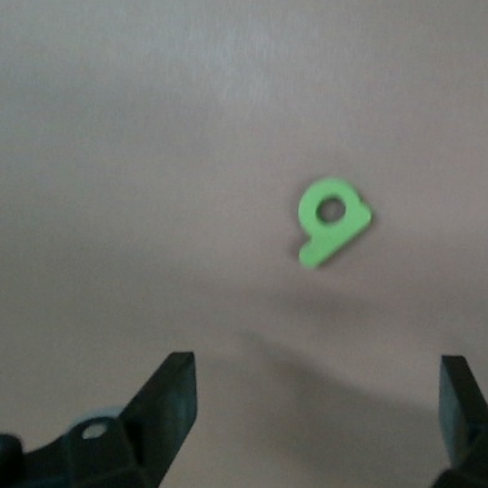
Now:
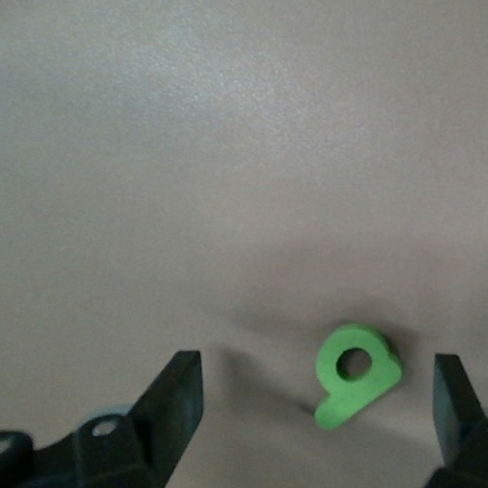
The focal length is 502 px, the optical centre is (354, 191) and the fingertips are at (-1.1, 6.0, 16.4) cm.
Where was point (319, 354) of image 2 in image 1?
[301, 203]
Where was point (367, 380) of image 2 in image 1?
[342, 224]
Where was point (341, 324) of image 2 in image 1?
[319, 178]
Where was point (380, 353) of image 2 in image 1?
[353, 202]
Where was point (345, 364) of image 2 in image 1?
[323, 212]
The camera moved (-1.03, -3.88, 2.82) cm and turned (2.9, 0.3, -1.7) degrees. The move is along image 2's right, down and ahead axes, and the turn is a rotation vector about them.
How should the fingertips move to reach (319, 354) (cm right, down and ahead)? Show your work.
Match in image 1: (301, 203)
Lens distortion: small
With the camera's turn undone = (301, 203) rotated by (-2.9, -0.3, 1.7) degrees = (297, 227)
Shift in y = 227 - 354 = -127 px
Pixels from centre = 227 - 191 = 36 px
Depth = (focal length · move down - pixels from centre · move ahead) / shift = (502 · (-3.88) - 36 · 2.82) / (-127) = (-1947.76 - 101.52) / (-127) = -2049.28 / (-127) = 16.1 cm
Right of the camera = (x - centre x) · depth / focal length = (319 - 354) · 16.1 / 502 = -1.1 cm
Down from the camera = (y - centre y) · depth / focal length = (354 - 191) · 16.1 / 502 = 5.2 cm
From the fingertips = (right, down, depth) - fingertips = (-1.1, 5.2, 16.1) - (-1.1, 6.0, 16.4) = (0.0, -0.8, -0.3) cm
If I closed now, would that point be between the fingertips? yes
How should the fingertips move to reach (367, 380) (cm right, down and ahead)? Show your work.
Match in image 1: (342, 224)
Lens distortion: small
With the camera's turn undone = (342, 224) rotated by (-2.9, -0.3, 1.7) degrees = (338, 249)
Shift in y = 249 - 380 = -131 px
Pixels from centre = 249 - 191 = 58 px
Depth = (focal length · move down - pixels from centre · move ahead) / shift = (502 · (-3.88) - 58 · 2.82) / (-131) = (-1947.76 - 163.56) / (-131) = -2111.32 / (-131) = 16.1 cm
Right of the camera = (x - centre x) · depth / focal length = (367 - 354) · 16.1 / 502 = 0.4 cm
Down from the camera = (y - centre y) · depth / focal length = (380 - 191) · 16.1 / 502 = 6.1 cm
From the fingertips = (right, down, depth) - fingertips = (0.4, 6.1, 16.1) - (-1.1, 6.0, 16.4) = (1.5, 0.1, -0.3) cm
If I closed now, would that point be between the fingertips? yes
